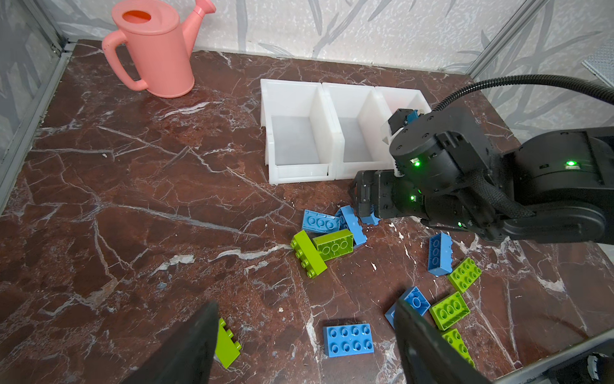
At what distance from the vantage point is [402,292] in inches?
13.95

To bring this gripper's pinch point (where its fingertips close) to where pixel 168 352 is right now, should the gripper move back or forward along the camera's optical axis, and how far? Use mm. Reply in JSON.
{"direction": "back", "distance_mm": 28}

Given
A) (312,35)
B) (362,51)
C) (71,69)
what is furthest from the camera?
(362,51)

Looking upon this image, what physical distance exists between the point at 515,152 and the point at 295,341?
1.062 feet

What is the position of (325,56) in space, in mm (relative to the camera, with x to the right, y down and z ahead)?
(59, -374, 641)

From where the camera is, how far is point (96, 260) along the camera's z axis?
0.936 feet

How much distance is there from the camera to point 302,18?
0.549 meters

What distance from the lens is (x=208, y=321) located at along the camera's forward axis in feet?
0.278

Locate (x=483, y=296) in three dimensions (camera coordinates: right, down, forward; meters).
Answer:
(0.314, 0.175, 0.380)

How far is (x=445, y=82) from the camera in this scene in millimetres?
699

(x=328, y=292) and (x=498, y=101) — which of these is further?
(x=498, y=101)

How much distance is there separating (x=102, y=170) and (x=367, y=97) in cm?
50.2

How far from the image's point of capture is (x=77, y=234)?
29.4cm

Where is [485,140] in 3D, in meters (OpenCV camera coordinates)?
(0.169, -0.044, 0.202)

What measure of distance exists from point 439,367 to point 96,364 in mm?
355

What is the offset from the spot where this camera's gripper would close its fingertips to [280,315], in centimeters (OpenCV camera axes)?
(-3.4, 11.2, 20.8)

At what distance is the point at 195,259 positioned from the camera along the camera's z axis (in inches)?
12.25

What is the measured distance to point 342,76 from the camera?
0.593 metres

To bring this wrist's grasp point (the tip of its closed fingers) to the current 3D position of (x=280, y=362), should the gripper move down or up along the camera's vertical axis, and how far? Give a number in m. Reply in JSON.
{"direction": "down", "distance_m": 0.156}

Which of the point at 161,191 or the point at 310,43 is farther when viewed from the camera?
the point at 310,43

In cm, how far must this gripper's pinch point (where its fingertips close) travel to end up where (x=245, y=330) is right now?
24.1

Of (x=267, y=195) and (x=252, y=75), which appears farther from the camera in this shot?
(x=252, y=75)

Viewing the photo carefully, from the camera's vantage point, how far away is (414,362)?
0.079m

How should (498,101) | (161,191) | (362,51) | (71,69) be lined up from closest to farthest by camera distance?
(161,191), (71,69), (362,51), (498,101)

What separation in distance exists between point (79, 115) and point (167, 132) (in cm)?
14.4

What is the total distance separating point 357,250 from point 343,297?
0.076 metres

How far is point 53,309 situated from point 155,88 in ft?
1.162
